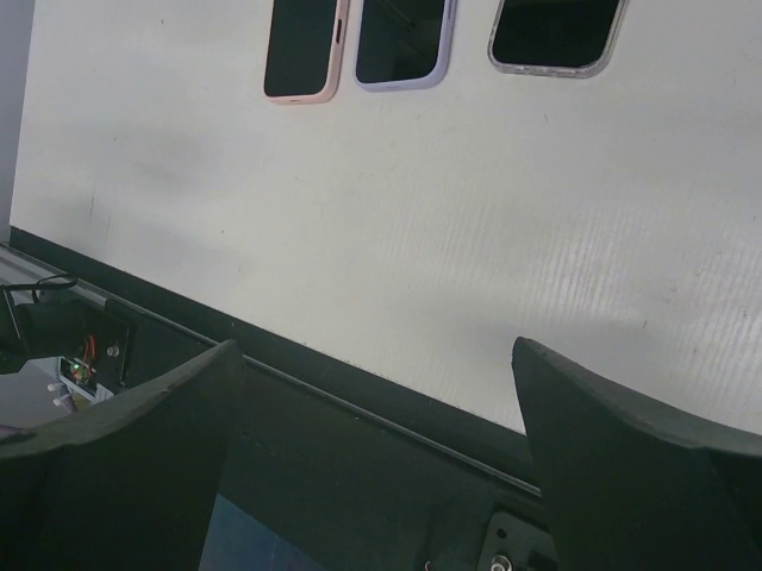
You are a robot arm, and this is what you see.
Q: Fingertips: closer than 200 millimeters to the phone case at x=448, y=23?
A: No
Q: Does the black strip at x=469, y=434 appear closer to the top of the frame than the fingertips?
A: No
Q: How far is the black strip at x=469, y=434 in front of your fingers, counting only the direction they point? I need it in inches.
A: 1.8 inches
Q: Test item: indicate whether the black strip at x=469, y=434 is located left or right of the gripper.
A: Right
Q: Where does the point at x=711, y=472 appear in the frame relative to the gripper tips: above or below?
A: Below
